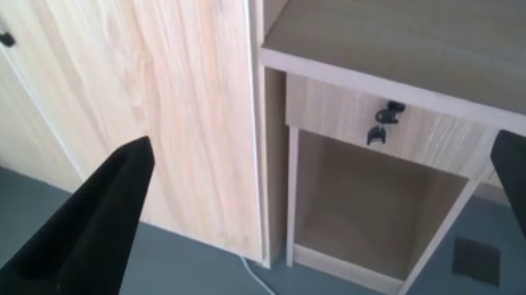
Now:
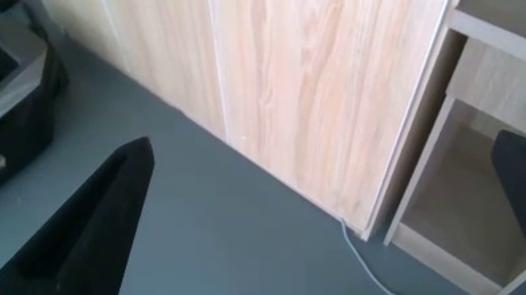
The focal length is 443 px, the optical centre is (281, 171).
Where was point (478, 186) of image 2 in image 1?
[363, 185]
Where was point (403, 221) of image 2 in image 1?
[297, 242]
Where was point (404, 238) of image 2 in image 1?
[304, 256]
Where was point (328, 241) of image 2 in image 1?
[231, 279]
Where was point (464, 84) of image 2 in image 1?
[299, 115]
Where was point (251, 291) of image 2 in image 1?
out of view
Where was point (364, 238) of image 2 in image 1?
[266, 266]
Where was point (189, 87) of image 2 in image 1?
[37, 158]
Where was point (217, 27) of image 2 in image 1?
[37, 96]
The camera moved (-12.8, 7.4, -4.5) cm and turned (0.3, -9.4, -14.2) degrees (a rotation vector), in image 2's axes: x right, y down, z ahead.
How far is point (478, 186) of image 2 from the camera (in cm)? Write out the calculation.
Same point in image 1: (363, 185)
Lens distortion: small
Without the rotation = (363, 185) rotated by (-0.3, 9.4, 14.2) degrees = (434, 218)
Parallax in x = 434 - 478 = -44 px
Pixels from centre = 434 - 281 = 153 px
Depth = (focal length * move right - pixels from centre * move ahead) / parallax = (443 * (-12.8) - 153 * (-4.5)) / (-44) = (-5670.4 - (-688.5)) / (-44) = -4981.9 / (-44) = 113.2 cm
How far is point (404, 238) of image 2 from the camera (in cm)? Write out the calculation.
Same point in image 1: (304, 256)
Lens distortion: small
Without the rotation = (304, 256) rotated by (-0.3, 9.4, 14.2) degrees = (355, 272)
Parallax in x = 355 - 404 = -49 px
Pixels from centre = 355 - 281 = 74 px
Depth = (focal length * move right - pixels from centre * move ahead) / parallax = (443 * (-12.8) - 74 * (-4.5)) / (-49) = (-5670.4 - (-333)) / (-49) = -5337.4 / (-49) = 108.9 cm
